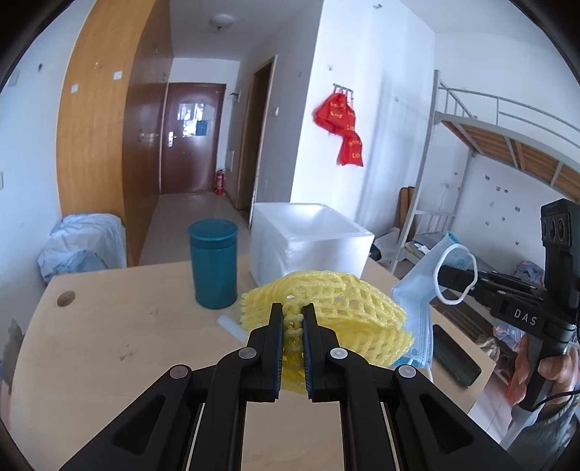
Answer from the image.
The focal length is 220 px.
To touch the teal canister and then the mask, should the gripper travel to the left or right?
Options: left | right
right
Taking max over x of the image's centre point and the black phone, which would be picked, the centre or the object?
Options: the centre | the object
the object
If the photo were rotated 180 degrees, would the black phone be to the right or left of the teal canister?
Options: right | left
left
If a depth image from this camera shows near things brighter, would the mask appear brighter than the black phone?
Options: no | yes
yes
